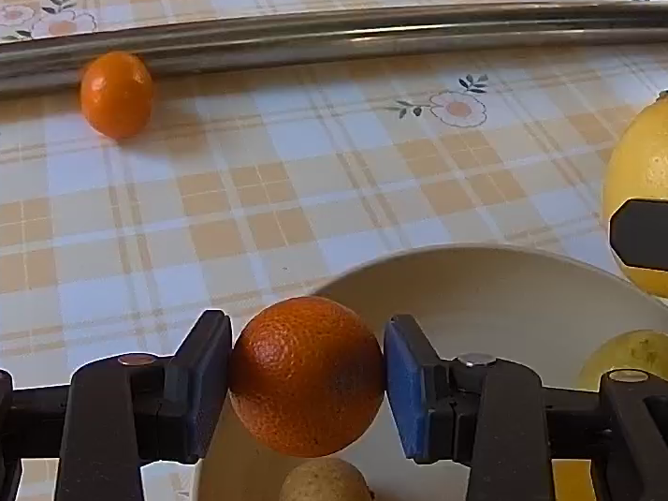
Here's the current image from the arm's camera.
> If an outpainting tool extended the scene outward past the small tangerine @ x=118, y=108, away from the small tan fruit @ x=324, y=492, which border would grow, left or right?
Left
> On a slide of this picture viewed from its printed side, which way from the small tan fruit @ x=324, y=492 is the small tangerine @ x=118, y=108, right or left?
Left
> Which way does the cream bowl @ x=464, y=269 travel if it's shoved outward, away from the photo's middle, right or left?
Right
> If the robot turned its wrist camera as little as possible so that the cream bowl @ x=464, y=269 just slipped out of view, would it turn right or left?
Left
